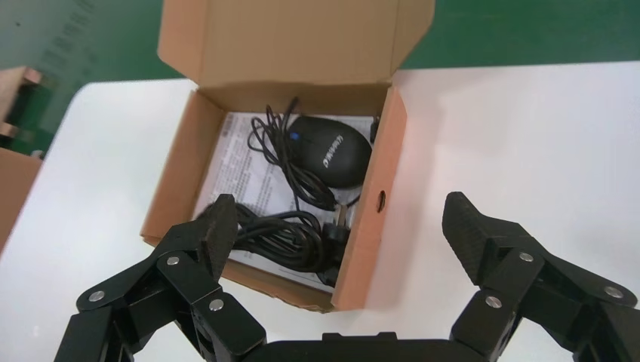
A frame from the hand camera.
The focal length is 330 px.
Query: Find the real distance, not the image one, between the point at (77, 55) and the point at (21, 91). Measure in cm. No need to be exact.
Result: Approximately 74 cm.
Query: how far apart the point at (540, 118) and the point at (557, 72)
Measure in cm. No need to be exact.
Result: It's about 4 cm.
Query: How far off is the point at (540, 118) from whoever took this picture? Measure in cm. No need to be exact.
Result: Maybe 25 cm.
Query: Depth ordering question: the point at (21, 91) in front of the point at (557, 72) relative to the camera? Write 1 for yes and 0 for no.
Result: 0
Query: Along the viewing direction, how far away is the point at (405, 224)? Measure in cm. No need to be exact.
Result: Its depth is about 27 cm.
